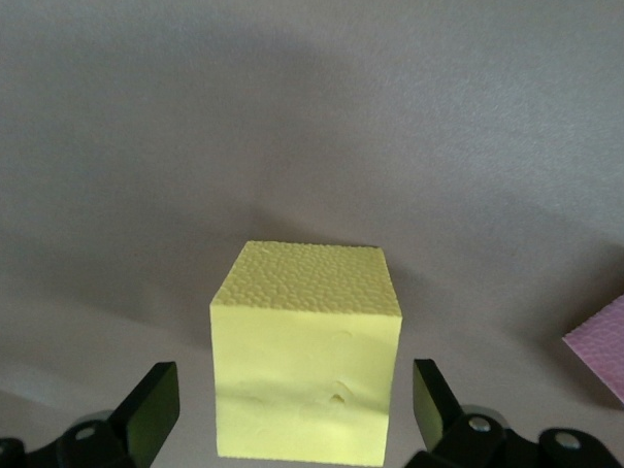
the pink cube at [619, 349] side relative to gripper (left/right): right
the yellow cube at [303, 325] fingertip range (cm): 4.6
